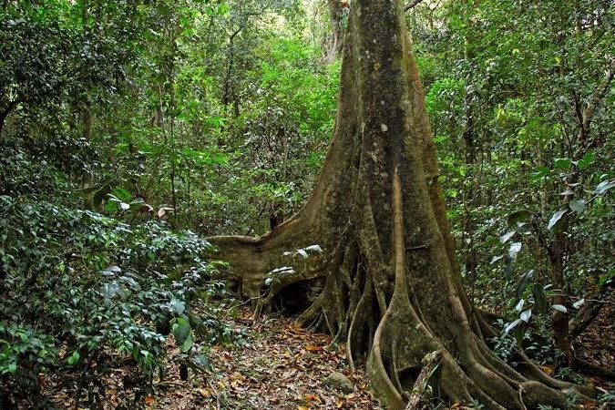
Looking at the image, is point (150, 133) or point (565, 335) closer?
point (565, 335)

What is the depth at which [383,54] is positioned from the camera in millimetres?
6188

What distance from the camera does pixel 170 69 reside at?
20.1ft

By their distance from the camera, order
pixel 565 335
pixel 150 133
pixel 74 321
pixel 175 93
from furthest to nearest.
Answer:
pixel 150 133 → pixel 175 93 → pixel 565 335 → pixel 74 321

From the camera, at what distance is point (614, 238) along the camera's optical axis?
5.22 meters

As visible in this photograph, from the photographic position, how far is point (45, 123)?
4.28 metres

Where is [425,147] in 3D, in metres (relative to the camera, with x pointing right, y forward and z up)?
(1.54, 6.14, 0.75)

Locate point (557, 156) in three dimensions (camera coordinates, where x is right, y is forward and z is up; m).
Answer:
(3.83, 7.25, 0.75)

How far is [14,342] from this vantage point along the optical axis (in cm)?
231

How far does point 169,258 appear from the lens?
325 centimetres

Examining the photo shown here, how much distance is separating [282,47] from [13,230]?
25.9 ft

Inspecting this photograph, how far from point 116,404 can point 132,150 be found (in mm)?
5110

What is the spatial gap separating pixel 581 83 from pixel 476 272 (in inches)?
166

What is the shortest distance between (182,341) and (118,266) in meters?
0.76

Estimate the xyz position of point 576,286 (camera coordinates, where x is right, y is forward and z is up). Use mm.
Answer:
(3659, 6426, -1110)

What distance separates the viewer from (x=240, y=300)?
731 centimetres

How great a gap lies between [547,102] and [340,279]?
3507mm

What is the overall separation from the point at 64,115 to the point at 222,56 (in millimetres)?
9168

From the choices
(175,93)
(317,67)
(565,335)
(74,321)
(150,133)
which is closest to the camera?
(74,321)

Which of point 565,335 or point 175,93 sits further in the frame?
point 175,93

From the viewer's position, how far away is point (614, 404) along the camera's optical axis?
191 inches

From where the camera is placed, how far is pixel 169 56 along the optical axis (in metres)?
5.98

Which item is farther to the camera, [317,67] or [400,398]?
[317,67]
